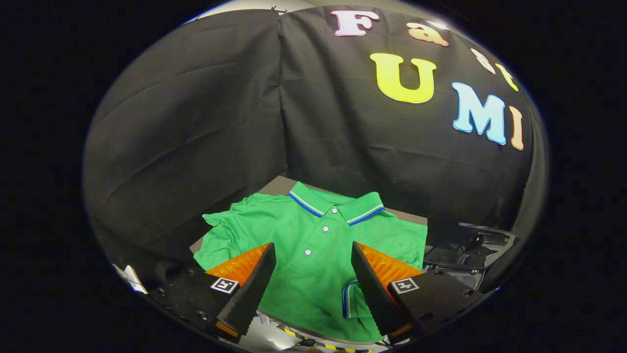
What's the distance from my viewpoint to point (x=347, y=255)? Around 213 millimeters.
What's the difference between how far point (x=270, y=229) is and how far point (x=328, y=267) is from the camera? Around 53 millimeters.
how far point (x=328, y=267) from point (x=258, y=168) Around 701 millimeters.
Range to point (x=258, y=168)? Around 782 millimeters.
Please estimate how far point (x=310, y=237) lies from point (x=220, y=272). Around 186 millimeters.
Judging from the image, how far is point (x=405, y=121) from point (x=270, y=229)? Around 737 millimeters.
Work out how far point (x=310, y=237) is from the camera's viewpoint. Around 251 millimeters.
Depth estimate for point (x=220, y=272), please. Around 76 millimeters.
